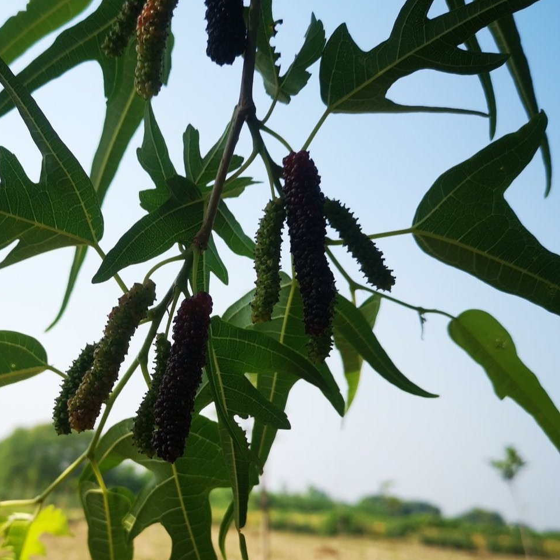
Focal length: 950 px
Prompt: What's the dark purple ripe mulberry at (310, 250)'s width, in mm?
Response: I'd say 12 millimeters.

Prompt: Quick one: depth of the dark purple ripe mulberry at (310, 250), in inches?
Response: I'd estimate 13.8 inches.

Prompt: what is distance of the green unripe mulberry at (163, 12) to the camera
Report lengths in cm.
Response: Around 38.9 centimeters.

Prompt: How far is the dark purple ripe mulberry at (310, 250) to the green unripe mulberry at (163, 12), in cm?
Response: It comes to 11.9 centimeters.

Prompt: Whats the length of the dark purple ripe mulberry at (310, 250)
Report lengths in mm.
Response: Roughly 78 millimeters at its longest.

